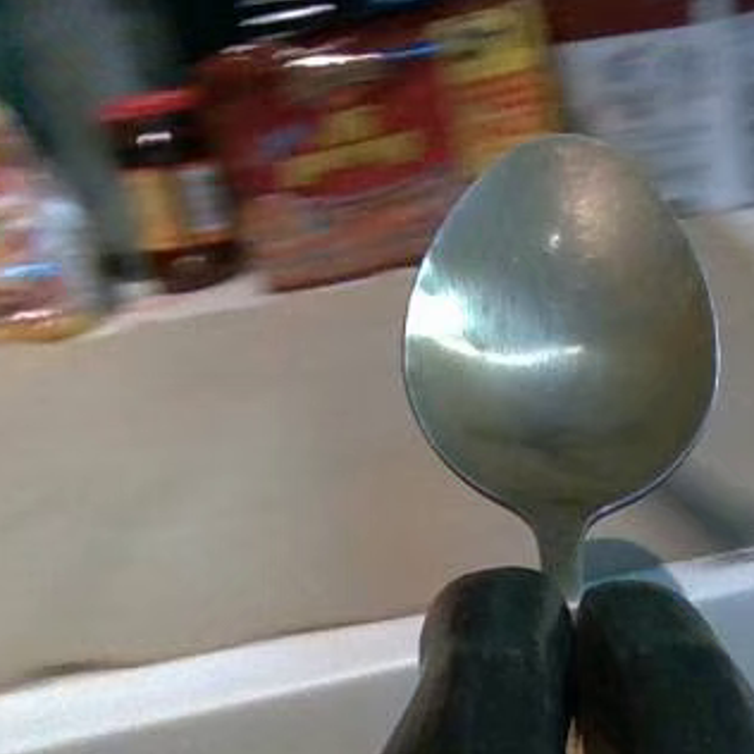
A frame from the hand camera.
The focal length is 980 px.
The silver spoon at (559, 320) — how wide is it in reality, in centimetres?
From the image, the width of the silver spoon at (559, 320) is estimated at 4.6 centimetres.
